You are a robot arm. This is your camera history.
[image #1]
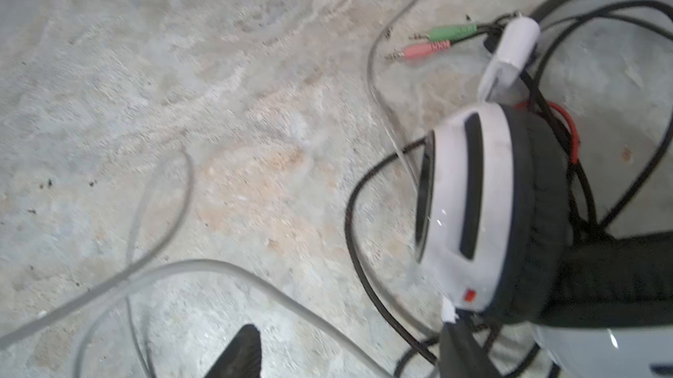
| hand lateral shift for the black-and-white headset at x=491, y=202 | 5.8cm to the right |
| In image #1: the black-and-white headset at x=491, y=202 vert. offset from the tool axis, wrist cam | 0.5cm up |
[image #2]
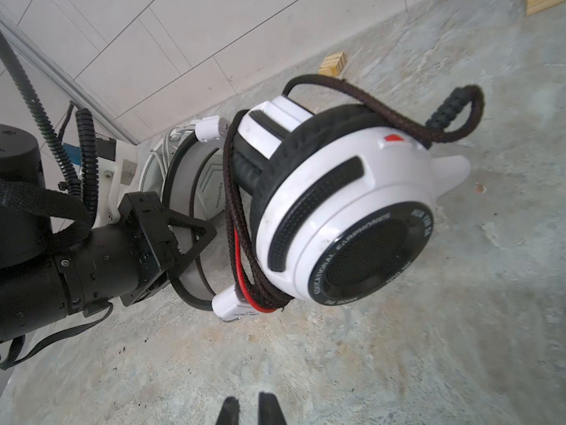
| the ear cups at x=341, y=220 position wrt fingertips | 4.2cm to the right, 4.1cm up and 5.3cm forward |
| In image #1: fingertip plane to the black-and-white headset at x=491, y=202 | 5.3cm |
